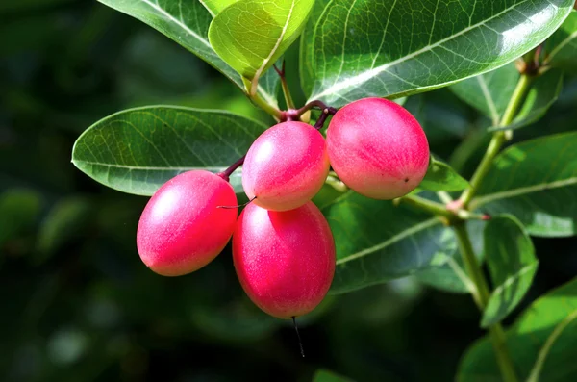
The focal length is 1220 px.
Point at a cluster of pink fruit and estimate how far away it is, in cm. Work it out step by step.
Pixel: (284, 202)
Edge pixels: (151, 268), (422, 133)
Size in the image = √((422 − 151)² + (268 − 133)²) = 303 px
Actual size ≈ 5.4 cm
Distance from the camera = focal length × actual size ÷ size in the image = 1220 × 5.4 ÷ 303 = 21.7 cm
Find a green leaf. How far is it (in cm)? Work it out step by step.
Pixel: (163, 146)
Edge pixels: (72, 156), (264, 127)
Size in the image = √((264 − 72)² + (156 − 127)²) = 194 px
Actual size ≈ 4.0 cm
Distance from the camera = focal length × actual size ÷ size in the image = 1220 × 4.0 ÷ 194 = 25.2 cm
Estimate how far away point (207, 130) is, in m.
0.254
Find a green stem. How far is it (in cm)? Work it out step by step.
Pixel: (497, 139)
Edge pixels: (464, 206), (528, 75)
Size in the image = √((528 − 464)² + (206 − 75)²) = 146 px
Actual size ≈ 3.2 cm
Distance from the camera = focal length × actual size ÷ size in the image = 1220 × 3.2 ÷ 146 = 26.7 cm
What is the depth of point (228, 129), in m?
0.255
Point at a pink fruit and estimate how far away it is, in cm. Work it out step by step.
Pixel: (284, 258)
Edge pixels: (270, 211), (300, 315)
Size in the image = √((300 − 270)² + (315 − 211)²) = 108 px
Actual size ≈ 1.9 cm
Distance from the camera = focal length × actual size ÷ size in the image = 1220 × 1.9 ÷ 108 = 21.5 cm
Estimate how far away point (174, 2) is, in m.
0.252
